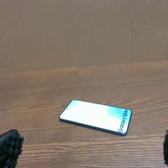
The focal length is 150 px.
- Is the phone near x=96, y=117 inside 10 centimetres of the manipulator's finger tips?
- No
